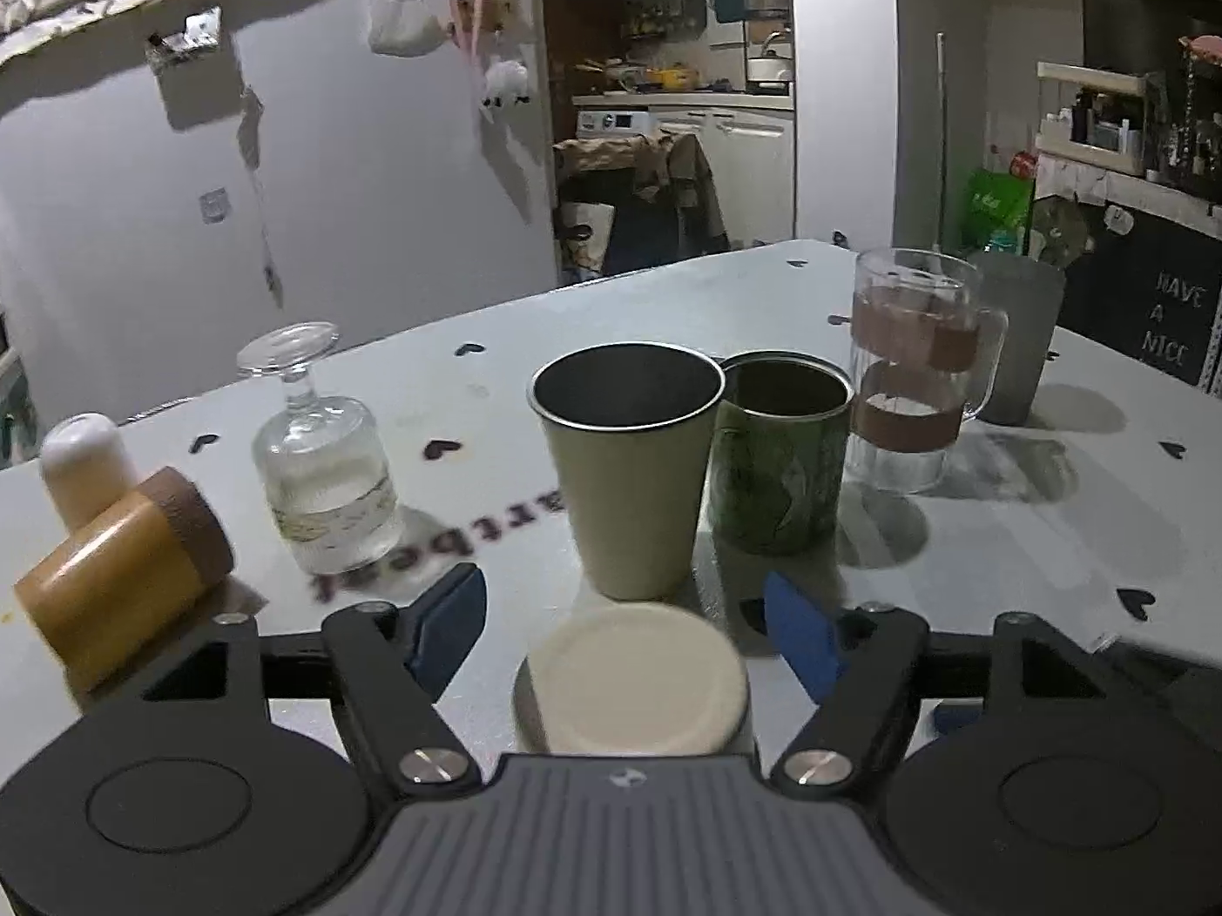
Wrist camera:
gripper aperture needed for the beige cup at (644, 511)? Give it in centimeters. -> Roughly 6.5 cm.
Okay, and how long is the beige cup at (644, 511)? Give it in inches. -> Roughly 4.5 in.
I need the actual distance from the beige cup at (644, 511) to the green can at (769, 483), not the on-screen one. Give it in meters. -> Roughly 0.070 m.
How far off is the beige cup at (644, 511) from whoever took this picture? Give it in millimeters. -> Roughly 268 mm.
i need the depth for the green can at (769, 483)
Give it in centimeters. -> Roughly 30.2 cm.
